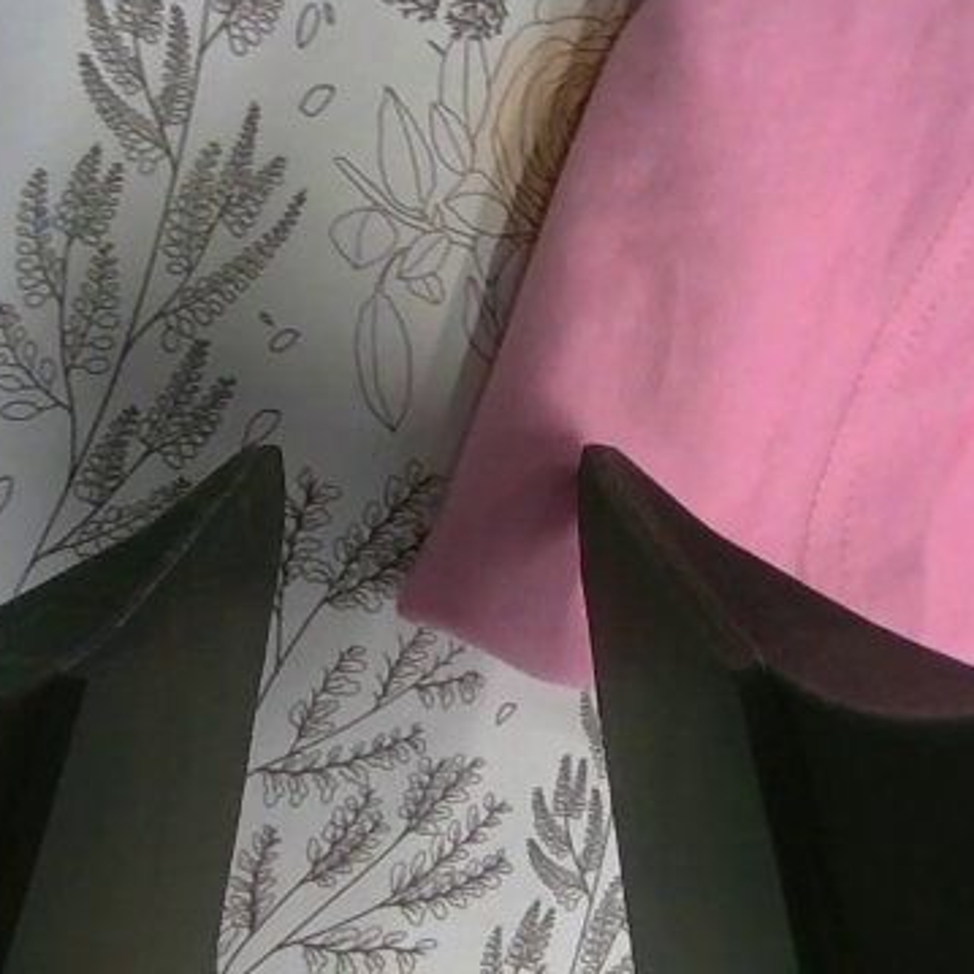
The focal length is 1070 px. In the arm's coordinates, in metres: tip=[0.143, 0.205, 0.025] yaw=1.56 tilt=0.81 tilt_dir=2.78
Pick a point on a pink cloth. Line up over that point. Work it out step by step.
Pink cloth: pixel (915, 269)
Going straight down, the gripper lands at: (397, 450)
Gap right in the picture: about 0.082 m
Gap up in the picture: about 0.027 m
Picture right, in the arm's axes = (cos(yaw), sin(yaw)) = (cos(1.56), sin(1.56)) = (0.011, 1.000)
Picture up, in the arm's axes = (-sin(yaw), cos(yaw)) = (-1.000, 0.011)
Move = gap right * picture right + gap up * picture up = 0.082 * (0.011, 1.000) + 0.027 * (-1.000, 0.011) = (-0.026, 0.082) m
Target = tip + move = (0.143, 0.205) + (-0.026, 0.082) = (0.117, 0.287) m
Distance to move = sqrt((-0.026)^2 + 0.082^2) = 0.086 m
Lined up before moving (within 0.02 m)? 0.086 >= 0.02, so no
